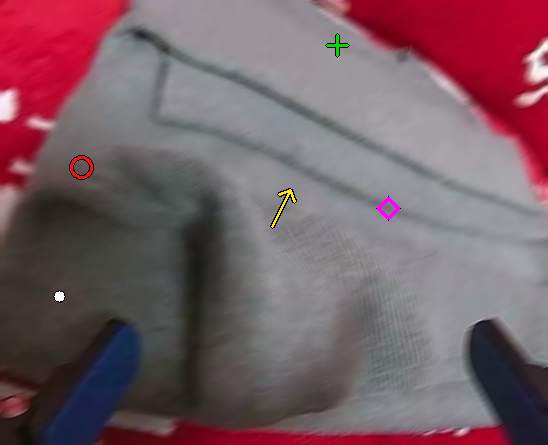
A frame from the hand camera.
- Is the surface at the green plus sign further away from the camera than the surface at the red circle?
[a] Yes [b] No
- [a] Yes
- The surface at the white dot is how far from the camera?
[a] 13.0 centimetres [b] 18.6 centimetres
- [a] 13.0 centimetres
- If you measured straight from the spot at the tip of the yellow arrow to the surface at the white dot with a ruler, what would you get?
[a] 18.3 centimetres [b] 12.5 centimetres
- [b] 12.5 centimetres
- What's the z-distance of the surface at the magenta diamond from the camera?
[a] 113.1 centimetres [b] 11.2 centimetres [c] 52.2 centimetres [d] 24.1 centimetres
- [d] 24.1 centimetres
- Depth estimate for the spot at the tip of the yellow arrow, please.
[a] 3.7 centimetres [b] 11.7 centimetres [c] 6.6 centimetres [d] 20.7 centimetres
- [d] 20.7 centimetres
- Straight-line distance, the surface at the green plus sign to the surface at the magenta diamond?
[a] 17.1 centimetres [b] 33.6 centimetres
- [a] 17.1 centimetres
